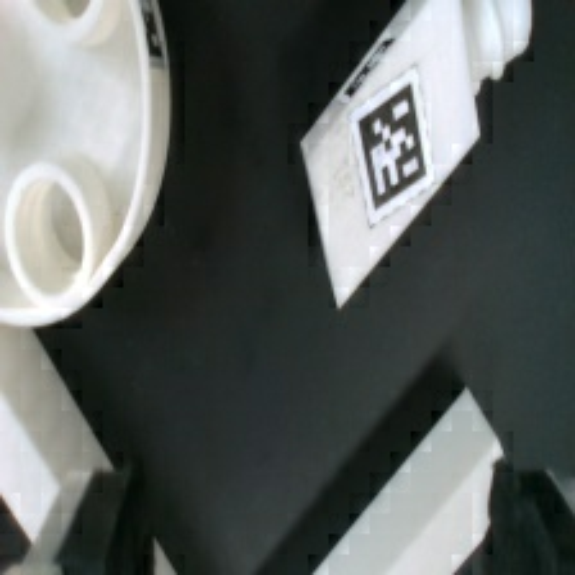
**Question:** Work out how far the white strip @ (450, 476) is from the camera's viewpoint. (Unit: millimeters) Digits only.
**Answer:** 184

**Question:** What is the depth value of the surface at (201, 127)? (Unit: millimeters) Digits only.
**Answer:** 178

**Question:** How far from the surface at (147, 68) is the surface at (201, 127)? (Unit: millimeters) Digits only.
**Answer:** 37

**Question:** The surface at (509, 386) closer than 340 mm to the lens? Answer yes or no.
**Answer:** yes

